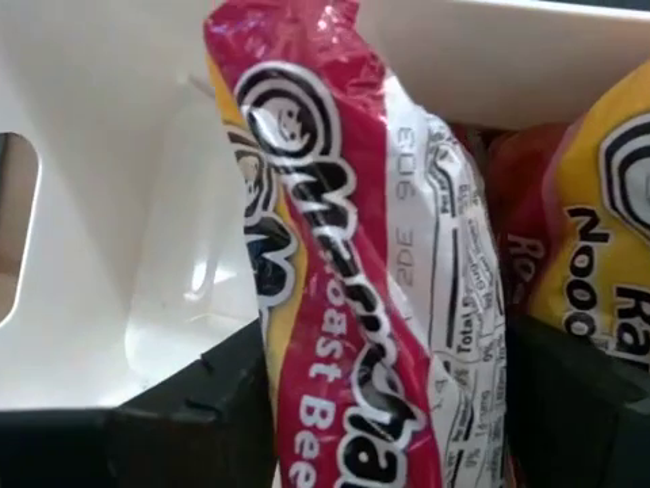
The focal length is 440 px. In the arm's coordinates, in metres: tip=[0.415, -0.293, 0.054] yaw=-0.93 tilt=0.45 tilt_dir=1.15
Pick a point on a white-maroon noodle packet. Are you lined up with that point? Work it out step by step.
White-maroon noodle packet: at (359, 271)
Spot straight below the gripper: (395, 319)
Gap right in the picture ≈ 0.000 m
Gap up in the picture ≈ 0.014 m
Picture right, in the arm's axes = (cos(yaw), sin(yaw)) = (cos(-0.93), sin(-0.93)) = (0.598, -0.802)
Picture up, in the arm's axes = (-sin(yaw), cos(yaw)) = (0.802, 0.598)
Move = gap right · picture right + gap up · picture up = 0.000 · (0.598, -0.802) + 0.014 · (0.802, 0.598) = (0.011, 0.008) m
Target = tip + move = (0.415, -0.293) + (0.011, 0.008) = (0.426, -0.285) m
Distance to move = √(0.011² + 0.008²) = 0.014 m
Lined up (within 0.02 m)? 0.014 < 0.02, so yes
